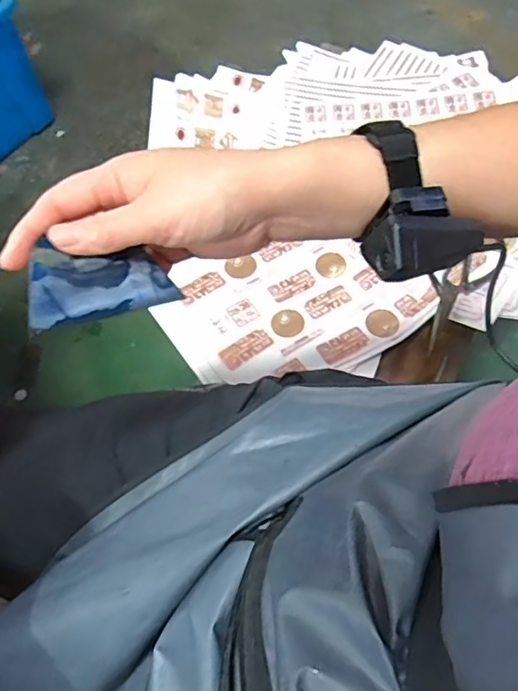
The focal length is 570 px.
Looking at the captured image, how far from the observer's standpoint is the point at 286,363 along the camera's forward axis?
24.49 inches

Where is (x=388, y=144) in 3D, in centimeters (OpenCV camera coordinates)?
(7.5, -11.4, 31.0)

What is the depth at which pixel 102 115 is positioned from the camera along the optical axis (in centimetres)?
137.8

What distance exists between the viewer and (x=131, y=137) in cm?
134.5

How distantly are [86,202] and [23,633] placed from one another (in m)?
0.266

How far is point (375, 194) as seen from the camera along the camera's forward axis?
1.026 feet

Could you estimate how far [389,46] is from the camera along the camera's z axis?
0.816 meters

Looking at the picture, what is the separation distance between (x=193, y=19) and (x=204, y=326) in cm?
118.8

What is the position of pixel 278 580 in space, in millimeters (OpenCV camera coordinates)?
(11, 111, 277)

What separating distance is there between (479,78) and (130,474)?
2.356 feet

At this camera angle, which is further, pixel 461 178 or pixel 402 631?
pixel 461 178

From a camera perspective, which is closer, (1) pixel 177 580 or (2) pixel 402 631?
(2) pixel 402 631

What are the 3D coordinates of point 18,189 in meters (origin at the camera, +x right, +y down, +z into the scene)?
(-0.539, -0.359, 1.315)

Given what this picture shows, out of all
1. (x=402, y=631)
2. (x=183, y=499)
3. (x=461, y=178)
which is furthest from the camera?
(x=183, y=499)

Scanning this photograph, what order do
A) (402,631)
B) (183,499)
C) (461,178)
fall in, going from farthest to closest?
1. (183,499)
2. (461,178)
3. (402,631)

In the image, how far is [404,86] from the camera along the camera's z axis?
0.790 meters

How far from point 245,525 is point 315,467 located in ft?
0.177

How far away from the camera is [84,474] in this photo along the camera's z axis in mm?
448

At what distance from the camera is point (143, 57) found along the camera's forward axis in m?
1.426

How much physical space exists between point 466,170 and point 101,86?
1300 millimetres

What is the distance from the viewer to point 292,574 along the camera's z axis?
27.4cm

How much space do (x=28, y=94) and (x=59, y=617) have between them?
1.227 meters
